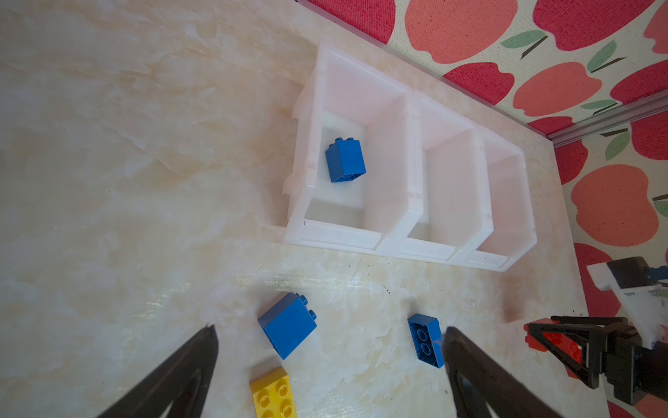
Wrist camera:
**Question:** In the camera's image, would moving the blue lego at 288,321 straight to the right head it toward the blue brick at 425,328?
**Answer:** Yes

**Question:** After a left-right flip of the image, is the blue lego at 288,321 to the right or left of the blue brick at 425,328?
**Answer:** Right

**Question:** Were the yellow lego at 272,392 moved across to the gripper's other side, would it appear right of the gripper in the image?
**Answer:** Yes

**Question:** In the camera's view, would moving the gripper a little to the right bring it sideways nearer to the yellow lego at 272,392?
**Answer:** No

